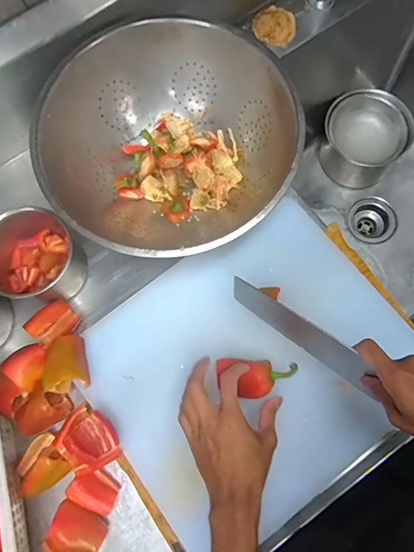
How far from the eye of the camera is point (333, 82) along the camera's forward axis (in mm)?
1036

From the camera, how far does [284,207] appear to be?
1.825 feet

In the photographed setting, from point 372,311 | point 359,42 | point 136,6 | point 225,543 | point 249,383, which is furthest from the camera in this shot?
point 359,42

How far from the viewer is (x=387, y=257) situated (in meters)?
0.93

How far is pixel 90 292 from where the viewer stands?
60.1 centimetres

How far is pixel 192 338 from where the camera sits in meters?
0.56

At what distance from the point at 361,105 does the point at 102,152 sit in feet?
2.06

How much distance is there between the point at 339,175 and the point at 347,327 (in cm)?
56.3

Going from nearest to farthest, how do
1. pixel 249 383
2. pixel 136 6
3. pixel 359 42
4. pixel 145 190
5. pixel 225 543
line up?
pixel 225 543
pixel 249 383
pixel 145 190
pixel 136 6
pixel 359 42

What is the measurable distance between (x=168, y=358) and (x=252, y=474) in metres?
0.20

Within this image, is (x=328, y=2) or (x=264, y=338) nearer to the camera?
(x=264, y=338)

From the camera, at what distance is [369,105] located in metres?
0.92

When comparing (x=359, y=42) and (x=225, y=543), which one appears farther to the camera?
(x=359, y=42)

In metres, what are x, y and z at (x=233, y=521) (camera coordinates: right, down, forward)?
(0.025, 0.235, 0.370)

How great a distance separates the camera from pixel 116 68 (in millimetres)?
589

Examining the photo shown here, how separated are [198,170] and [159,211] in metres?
0.09

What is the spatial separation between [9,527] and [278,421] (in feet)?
1.07

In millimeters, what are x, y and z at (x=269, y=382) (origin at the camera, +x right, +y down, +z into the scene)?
(76, 129, 477)

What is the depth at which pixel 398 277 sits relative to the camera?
915 millimetres

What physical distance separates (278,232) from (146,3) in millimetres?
454

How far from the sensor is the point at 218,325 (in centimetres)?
56.0

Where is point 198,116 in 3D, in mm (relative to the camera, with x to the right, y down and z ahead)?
(-12, -248, 641)

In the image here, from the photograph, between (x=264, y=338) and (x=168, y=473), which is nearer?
(x=168, y=473)
